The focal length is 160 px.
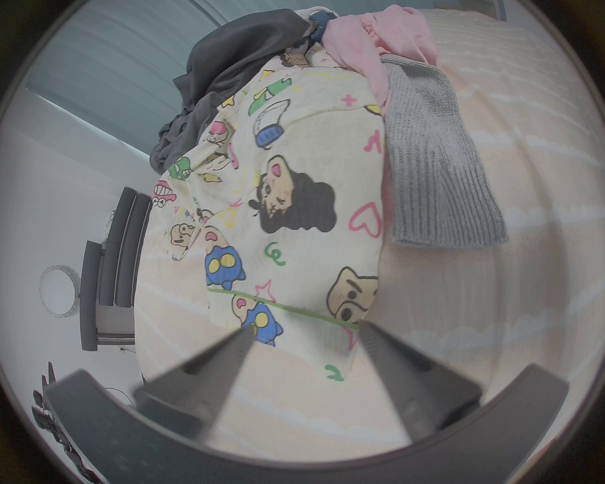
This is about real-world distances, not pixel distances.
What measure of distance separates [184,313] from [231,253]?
154 millimetres

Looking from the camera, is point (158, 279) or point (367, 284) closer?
point (367, 284)

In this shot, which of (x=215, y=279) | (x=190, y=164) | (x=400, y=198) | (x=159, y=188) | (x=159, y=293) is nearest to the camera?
(x=400, y=198)

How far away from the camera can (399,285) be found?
0.312 ft

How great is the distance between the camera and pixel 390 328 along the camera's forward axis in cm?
9.0

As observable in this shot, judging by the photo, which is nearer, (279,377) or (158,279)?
(279,377)

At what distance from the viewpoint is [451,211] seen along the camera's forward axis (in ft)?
0.262

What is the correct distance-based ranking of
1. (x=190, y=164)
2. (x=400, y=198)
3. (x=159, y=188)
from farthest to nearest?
(x=159, y=188) > (x=190, y=164) > (x=400, y=198)

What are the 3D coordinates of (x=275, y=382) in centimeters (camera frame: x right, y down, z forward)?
(-2.3, 11.9, 11.1)

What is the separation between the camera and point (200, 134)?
6.58 inches

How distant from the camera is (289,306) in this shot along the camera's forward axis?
124mm

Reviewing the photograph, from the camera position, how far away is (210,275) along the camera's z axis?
0.458 feet

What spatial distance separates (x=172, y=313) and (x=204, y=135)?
0.272 metres

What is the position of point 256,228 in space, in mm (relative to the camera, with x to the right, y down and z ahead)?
(-34, -11, 120)

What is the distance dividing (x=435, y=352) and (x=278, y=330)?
11.6 cm

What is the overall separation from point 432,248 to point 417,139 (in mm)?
75

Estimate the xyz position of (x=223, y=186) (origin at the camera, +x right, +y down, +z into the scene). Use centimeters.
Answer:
(-7.3, -5.2, 13.7)

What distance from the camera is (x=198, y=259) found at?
0.202 meters

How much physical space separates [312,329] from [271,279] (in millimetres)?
50

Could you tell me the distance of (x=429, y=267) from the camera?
8.9cm

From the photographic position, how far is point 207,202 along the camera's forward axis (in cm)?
12.8

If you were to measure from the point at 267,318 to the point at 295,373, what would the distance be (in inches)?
2.01

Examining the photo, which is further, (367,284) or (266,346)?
(266,346)
